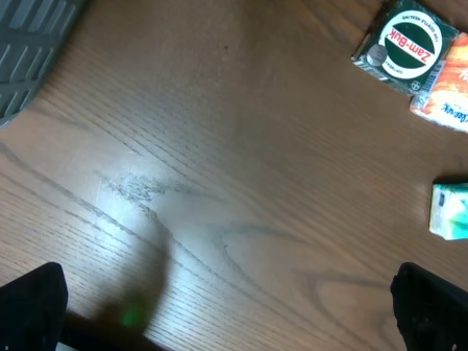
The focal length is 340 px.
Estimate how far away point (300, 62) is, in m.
0.311
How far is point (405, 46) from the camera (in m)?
0.288
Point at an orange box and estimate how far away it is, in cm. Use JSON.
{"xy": [449, 101], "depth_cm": 29.5}
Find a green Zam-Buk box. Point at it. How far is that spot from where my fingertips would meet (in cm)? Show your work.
Where the fingertips would meet: at (223, 283), depth ~ 9.5 cm
Green Zam-Buk box: at (405, 44), depth ~ 28.8 cm
Forward = object depth - fingertip depth = 28.8 - 9.5 = 19.3 cm
Right of the fingertips ~ 15.4 cm
Down from the fingertips ~ -13.6 cm
Straight-line distance = sqrt(forward**2 + right**2 + down**2) = sqrt(19.3**2 + 15.4**2 + (-13.6)**2) = 28.2 cm
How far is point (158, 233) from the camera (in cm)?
34.4
